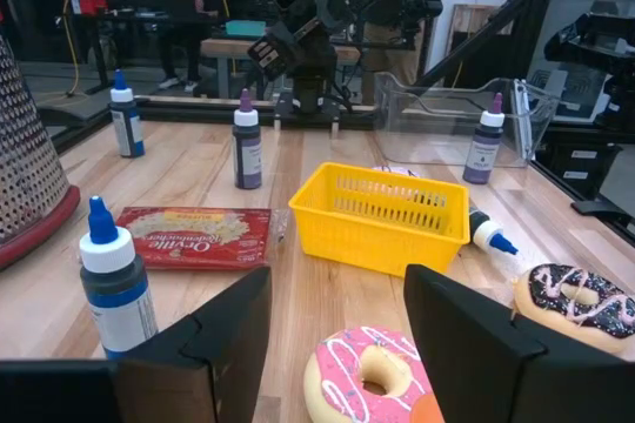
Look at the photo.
> Describe the pink-iced doughnut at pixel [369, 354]'s position with the gripper's fingertips as the reference point: three values x, y, z in metres, camera axes x right, y down, z forward.
(0.028, 0.068, 0.128)
> What is the camera-relative position of the grater, in metres, with the axes x right, y down, z forward?
(-0.258, -0.015, 0.320)
